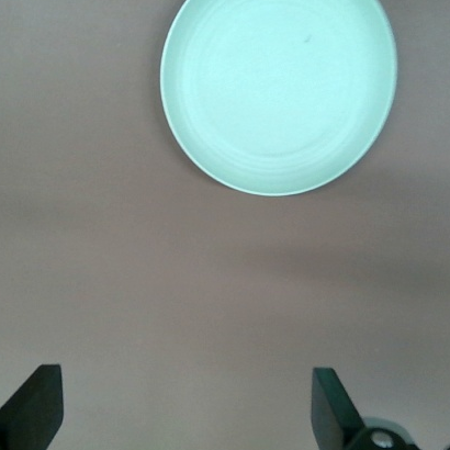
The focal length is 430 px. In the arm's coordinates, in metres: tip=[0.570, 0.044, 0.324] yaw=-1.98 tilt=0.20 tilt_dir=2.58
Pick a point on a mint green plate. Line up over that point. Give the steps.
Mint green plate: pixel (278, 69)
Where the gripper would land: (214, 186)
Gap right in the image ~ 0.066 m
Gap up in the image ~ 0.121 m
Image right, in the arm's axes = (cos(yaw), sin(yaw)) = (cos(-1.98), sin(-1.98)) = (-0.398, -0.917)
Image up, in the arm's axes = (-sin(yaw), cos(yaw)) = (0.917, -0.398)
Move = gap right * image right + gap up * image up = 0.066 * (-0.398, -0.917) + 0.121 * (0.917, -0.398) = (0.085, -0.109) m
Target = tip + move = (0.570, 0.044) + (0.085, -0.109) = (0.655, -0.065) m
Length of the move = sqrt(0.085**2 + (-0.109)**2) = 0.138 m
Lined up to begin with (within 0.02 m)? 0.138 >= 0.02, so no
